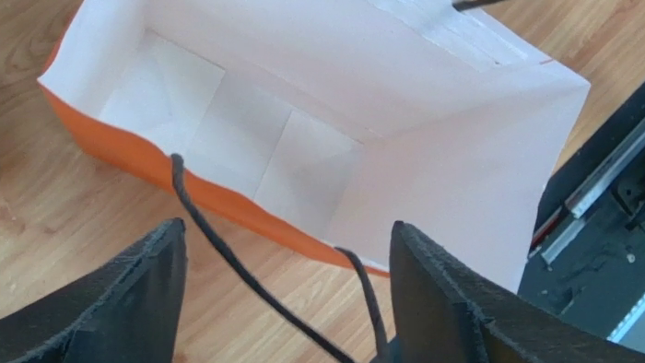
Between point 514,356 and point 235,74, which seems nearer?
point 514,356

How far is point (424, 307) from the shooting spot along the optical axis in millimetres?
111

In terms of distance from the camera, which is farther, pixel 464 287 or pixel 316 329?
pixel 316 329

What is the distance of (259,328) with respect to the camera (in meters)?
0.50

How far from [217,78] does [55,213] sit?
0.540 ft

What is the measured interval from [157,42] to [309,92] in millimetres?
129

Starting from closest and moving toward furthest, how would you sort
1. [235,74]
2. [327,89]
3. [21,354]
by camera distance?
[21,354] → [327,89] → [235,74]

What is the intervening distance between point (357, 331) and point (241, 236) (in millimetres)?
132

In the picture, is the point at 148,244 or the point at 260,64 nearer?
the point at 148,244

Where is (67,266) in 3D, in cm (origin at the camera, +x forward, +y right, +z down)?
(44.9, -19.5, 6.5)

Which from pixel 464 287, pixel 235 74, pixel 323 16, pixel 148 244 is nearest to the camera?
pixel 464 287

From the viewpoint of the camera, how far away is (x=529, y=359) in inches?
2.68

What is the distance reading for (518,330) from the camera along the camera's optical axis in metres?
0.08

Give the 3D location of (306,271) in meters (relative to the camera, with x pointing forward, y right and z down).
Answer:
(0.510, -0.014, 0.076)

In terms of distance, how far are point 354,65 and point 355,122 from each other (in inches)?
3.71

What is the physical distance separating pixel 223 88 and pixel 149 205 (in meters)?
0.11

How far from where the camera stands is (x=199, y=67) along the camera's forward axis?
47.9cm

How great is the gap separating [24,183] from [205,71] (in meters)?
0.17

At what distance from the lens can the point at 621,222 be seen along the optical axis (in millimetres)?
611

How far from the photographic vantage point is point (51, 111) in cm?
44.8

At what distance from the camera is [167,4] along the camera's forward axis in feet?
1.34

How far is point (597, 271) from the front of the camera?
1.964 feet

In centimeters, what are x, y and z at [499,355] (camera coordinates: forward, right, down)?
(7.3, 2.1, 2.1)
